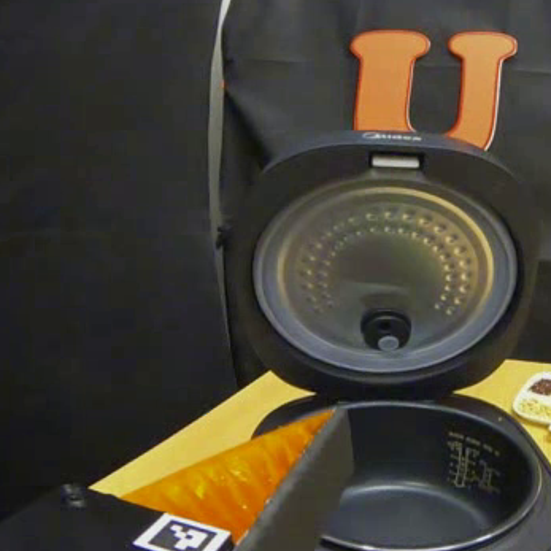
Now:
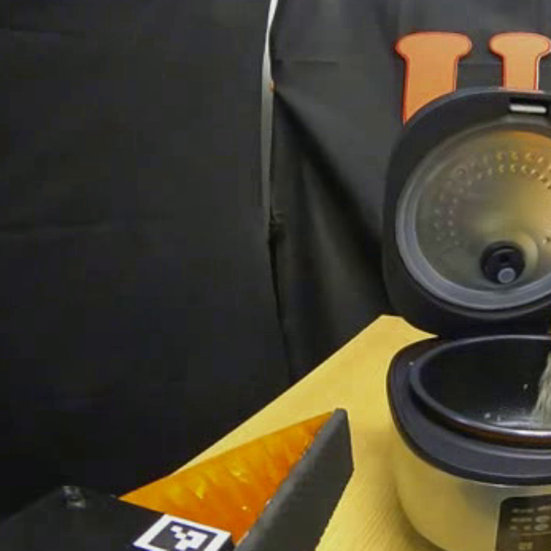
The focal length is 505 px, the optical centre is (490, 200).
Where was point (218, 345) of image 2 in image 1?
[165, 353]
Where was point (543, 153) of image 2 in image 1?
[423, 211]
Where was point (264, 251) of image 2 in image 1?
[212, 259]
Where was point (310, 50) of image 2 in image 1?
[262, 47]
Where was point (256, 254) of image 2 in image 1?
[204, 262]
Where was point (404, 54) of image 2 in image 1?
[358, 54]
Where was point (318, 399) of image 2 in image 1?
[229, 433]
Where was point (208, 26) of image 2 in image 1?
[155, 26]
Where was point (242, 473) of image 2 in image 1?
on the gripper
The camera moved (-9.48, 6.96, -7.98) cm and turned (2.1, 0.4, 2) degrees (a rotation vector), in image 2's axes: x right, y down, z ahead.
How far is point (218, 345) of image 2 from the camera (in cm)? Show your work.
In image 1: (165, 353)
Lens distortion: too large to triangulate
Depth by eye ≈ 89.4 cm
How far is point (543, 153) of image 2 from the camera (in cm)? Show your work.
In image 1: (423, 211)
Lens distortion: too large to triangulate
Depth by eye ≈ 42.9 cm
